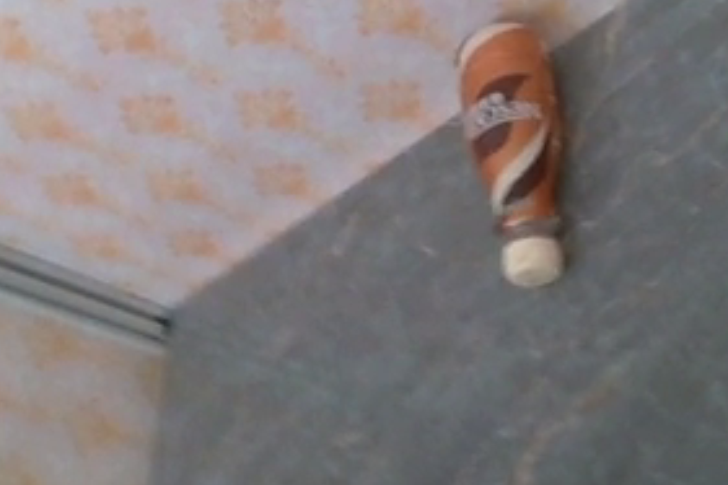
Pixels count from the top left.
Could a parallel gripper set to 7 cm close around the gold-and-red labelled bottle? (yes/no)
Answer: yes
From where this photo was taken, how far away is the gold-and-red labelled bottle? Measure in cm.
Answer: 61.4
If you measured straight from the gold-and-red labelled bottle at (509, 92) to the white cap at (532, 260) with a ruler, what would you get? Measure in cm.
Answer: 10.6
